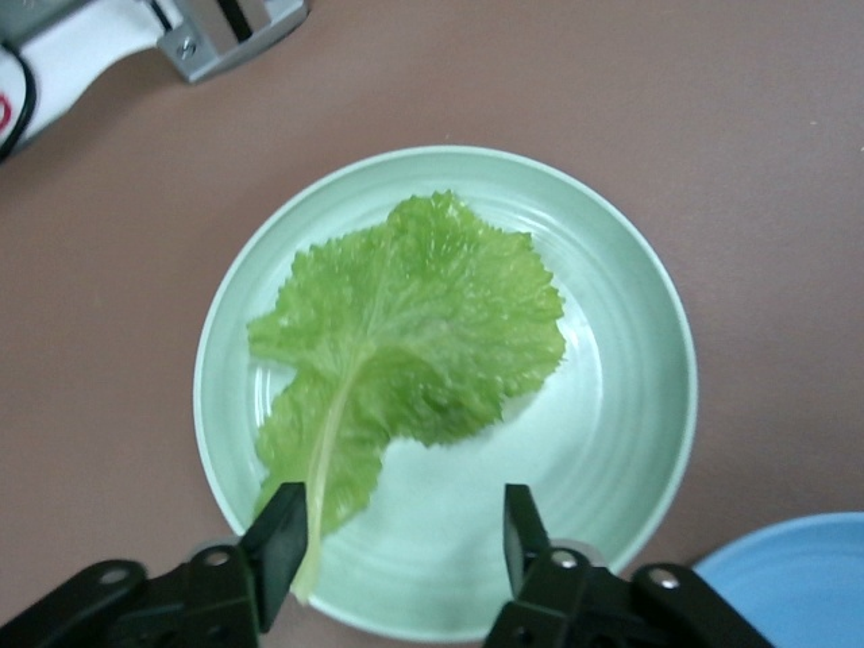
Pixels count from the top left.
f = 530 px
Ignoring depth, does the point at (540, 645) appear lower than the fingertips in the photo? Yes.
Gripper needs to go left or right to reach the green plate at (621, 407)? Right.
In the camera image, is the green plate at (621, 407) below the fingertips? No.
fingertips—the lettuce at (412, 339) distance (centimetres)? ~7.1 centimetres.
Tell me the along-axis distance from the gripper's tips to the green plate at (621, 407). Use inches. ~2.0 inches.
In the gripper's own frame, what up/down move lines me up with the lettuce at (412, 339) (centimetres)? Up: 5.5 centimetres.
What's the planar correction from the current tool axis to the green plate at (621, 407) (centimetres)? Right: 8.5 centimetres, up: 2.7 centimetres.
